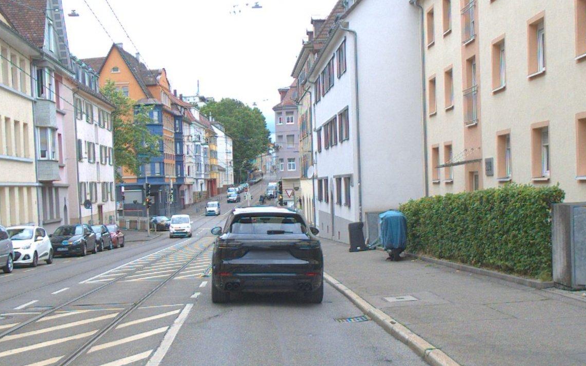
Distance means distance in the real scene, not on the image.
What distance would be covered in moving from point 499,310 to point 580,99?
894 cm

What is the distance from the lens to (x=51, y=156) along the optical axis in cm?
4787

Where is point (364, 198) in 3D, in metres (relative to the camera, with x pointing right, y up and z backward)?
(3.07, -0.62, -35.49)

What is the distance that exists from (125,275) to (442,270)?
997 cm

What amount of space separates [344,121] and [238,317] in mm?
27210

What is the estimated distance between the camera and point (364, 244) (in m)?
31.1

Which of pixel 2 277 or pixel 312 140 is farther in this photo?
pixel 312 140

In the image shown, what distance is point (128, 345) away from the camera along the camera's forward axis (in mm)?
9997

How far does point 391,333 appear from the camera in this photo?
10.7 m

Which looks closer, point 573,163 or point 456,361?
point 456,361

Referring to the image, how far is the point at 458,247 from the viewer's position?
64.2 feet

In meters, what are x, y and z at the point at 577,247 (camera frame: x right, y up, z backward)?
(4.43, -0.96, -12.96)

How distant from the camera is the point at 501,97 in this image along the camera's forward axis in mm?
24705

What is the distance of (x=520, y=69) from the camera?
22.9m

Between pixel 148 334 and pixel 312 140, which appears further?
pixel 312 140

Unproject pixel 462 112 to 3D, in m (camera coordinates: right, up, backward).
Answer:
(5.89, 2.34, -29.00)

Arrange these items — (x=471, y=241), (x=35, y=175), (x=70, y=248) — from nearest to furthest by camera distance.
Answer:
1. (x=471, y=241)
2. (x=70, y=248)
3. (x=35, y=175)

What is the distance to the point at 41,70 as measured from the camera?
156 ft

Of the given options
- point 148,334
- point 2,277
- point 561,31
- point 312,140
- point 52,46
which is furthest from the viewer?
point 312,140

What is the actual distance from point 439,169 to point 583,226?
2085 cm

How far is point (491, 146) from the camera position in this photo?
25.8 meters

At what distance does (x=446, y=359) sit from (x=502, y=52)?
18594 mm

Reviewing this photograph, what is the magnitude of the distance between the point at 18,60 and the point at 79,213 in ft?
53.7
